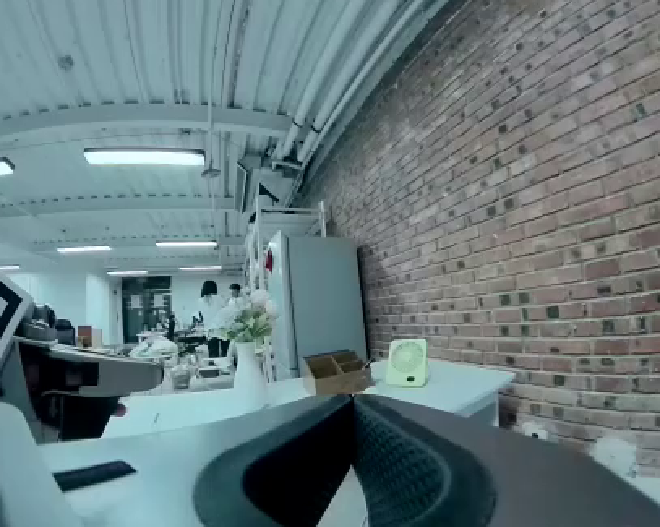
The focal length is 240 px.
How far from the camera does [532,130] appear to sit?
0.653 m

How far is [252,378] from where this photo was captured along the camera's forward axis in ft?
2.182

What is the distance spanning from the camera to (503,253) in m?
0.801

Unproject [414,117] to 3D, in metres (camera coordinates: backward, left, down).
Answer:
(-1.229, -0.459, -0.828)

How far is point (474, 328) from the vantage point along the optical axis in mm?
918

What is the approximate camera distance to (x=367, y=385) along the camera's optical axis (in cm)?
73.9

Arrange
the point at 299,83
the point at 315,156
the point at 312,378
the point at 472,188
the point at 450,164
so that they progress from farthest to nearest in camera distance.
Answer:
the point at 315,156 → the point at 299,83 → the point at 450,164 → the point at 472,188 → the point at 312,378

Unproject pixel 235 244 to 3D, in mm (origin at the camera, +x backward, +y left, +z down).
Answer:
(-4314, 1689, -357)

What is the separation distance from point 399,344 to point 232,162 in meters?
3.130

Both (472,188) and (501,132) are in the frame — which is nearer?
(501,132)

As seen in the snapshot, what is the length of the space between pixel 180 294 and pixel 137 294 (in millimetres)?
851

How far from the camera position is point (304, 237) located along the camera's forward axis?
1.604 metres

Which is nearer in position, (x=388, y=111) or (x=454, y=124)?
(x=454, y=124)

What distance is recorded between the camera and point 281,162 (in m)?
2.531

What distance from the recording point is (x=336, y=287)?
161.8cm

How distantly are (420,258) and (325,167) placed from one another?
5.459 feet

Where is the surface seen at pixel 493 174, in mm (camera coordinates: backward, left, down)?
(-823, -636, -361)

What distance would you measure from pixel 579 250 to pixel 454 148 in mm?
691

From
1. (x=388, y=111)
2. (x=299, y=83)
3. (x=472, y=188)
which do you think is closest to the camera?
(x=472, y=188)

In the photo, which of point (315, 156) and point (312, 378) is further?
point (315, 156)

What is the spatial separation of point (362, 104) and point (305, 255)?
1276 mm

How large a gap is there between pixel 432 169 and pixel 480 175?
29.6 centimetres

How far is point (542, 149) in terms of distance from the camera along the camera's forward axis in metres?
0.631
